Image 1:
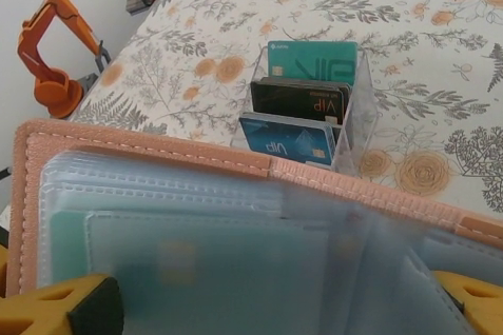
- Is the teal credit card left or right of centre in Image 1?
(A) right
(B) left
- A
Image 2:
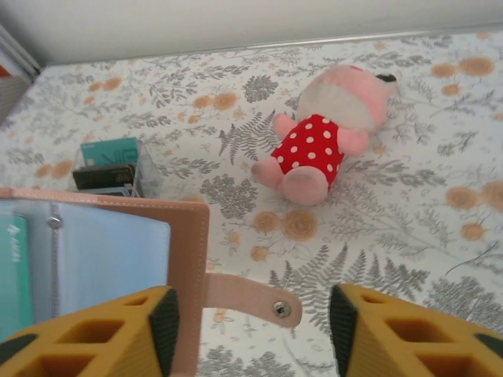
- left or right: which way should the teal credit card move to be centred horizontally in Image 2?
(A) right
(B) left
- A
